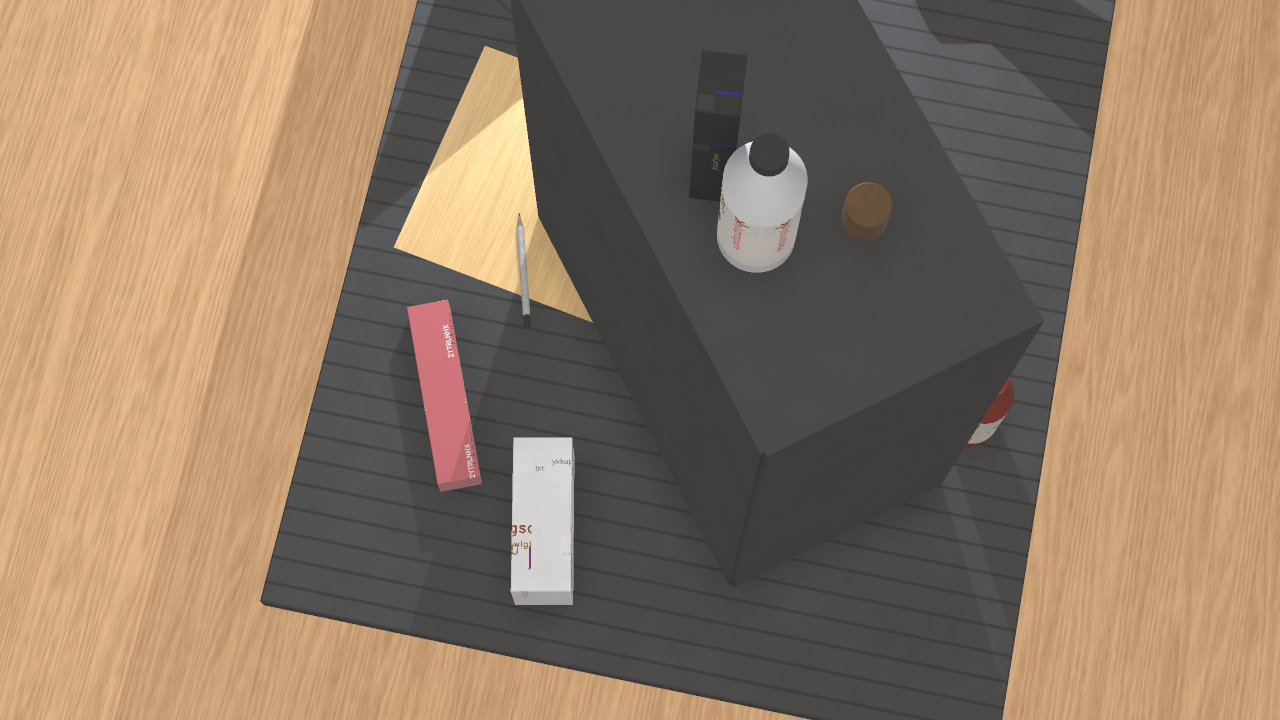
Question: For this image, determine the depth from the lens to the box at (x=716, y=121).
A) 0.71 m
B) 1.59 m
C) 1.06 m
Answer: B

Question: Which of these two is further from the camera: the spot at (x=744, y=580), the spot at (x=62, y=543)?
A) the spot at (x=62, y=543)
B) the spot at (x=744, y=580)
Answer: A

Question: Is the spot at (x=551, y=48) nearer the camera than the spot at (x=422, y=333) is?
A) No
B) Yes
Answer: B

